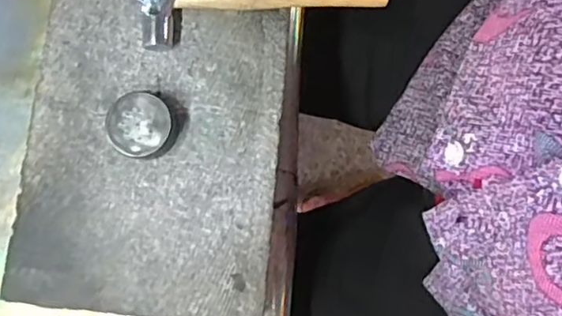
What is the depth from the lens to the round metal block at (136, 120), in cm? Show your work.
Edges: (104, 124), (177, 124)
Real size across the view ≈ 4.3 cm
Size in the image = 177 - 104 = 73 px
Focal length ≈ 550 px
Depth = focal length * real size / size in the image = 550 * 4.3 / 73 = 32.4 cm
